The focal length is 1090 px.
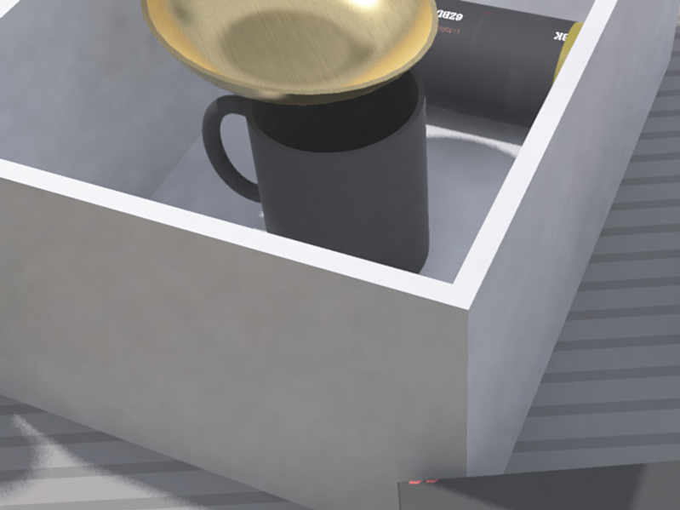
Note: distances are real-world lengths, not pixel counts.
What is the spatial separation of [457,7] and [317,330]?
1.019 ft

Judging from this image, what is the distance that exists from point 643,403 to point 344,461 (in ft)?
0.524

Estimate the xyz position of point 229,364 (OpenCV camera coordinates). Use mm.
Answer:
(-44, 44, 436)

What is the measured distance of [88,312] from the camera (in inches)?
17.93

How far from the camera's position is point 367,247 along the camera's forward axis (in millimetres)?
544

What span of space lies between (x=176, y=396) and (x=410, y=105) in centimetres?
19.1

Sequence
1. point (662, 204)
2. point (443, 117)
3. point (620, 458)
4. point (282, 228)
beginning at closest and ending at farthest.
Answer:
point (620, 458) → point (282, 228) → point (662, 204) → point (443, 117)

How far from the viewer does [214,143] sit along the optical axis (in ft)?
1.910

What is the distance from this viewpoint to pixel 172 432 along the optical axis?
0.501 metres

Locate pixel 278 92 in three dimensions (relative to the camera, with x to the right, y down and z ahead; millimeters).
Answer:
(-27, -71, 476)

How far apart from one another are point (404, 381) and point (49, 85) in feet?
0.819

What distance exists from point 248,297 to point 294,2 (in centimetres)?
22.9

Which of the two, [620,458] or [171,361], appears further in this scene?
[620,458]

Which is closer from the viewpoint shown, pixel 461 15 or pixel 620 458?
pixel 620 458

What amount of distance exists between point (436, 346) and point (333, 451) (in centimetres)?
10.2

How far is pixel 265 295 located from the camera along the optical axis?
0.391 m

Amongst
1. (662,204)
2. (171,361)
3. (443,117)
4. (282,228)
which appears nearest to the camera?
(171,361)

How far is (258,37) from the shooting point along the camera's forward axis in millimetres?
546

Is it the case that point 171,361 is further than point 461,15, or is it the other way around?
point 461,15

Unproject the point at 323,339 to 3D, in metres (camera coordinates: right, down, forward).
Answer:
(-0.006, 0.030, 0.395)

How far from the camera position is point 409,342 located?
1.226ft

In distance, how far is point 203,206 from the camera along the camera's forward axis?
63.5cm

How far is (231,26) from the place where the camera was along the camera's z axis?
55.1 cm
